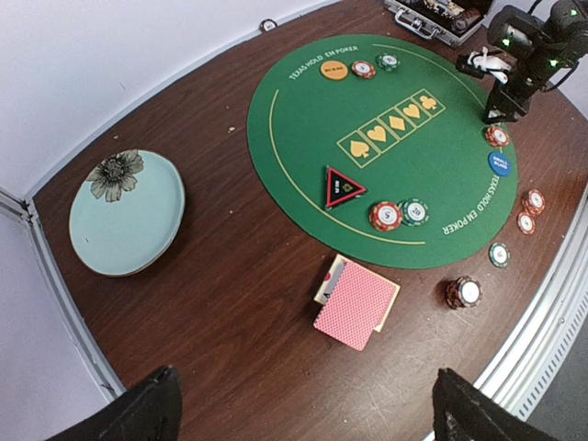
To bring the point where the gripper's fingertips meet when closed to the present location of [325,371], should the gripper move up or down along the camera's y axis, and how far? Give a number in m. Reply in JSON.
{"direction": "down", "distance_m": 0.123}

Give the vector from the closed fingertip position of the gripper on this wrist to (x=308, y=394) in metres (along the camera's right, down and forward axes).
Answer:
(0.007, 0.151, 0.254)

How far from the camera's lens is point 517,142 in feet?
1.588

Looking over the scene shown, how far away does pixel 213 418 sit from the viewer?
0.332 m

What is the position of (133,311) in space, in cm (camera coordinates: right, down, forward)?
(-23.0, 11.2, 37.0)

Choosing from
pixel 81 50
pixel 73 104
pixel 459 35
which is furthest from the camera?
pixel 459 35

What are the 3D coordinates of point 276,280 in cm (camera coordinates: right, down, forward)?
(-3.3, 6.5, 39.2)

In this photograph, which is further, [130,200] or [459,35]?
[459,35]

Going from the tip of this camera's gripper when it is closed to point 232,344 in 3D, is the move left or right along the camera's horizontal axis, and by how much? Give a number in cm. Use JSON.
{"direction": "left", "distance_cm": 8.8}

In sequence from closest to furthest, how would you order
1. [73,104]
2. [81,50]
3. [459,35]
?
[81,50]
[73,104]
[459,35]

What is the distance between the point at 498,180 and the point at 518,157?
9.1 cm

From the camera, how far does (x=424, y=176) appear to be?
0.445 metres

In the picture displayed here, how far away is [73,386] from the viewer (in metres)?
0.326

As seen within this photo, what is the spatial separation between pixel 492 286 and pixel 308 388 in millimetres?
302

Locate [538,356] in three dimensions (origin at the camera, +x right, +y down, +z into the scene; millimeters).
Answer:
(371, 197, 358)

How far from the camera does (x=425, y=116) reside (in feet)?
1.592

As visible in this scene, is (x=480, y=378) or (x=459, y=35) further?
(x=459, y=35)

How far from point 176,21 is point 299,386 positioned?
607 mm

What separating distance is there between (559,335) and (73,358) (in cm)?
76.1

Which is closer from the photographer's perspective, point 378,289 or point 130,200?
point 378,289

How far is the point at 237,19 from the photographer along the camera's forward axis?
1.692 ft

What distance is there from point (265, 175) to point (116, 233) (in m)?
0.239

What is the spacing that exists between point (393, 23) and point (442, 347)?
0.667 meters

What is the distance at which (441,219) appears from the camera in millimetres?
424

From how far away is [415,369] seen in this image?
14.11 inches

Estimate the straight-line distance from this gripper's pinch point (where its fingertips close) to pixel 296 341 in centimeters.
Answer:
28.9

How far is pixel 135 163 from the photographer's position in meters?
0.426
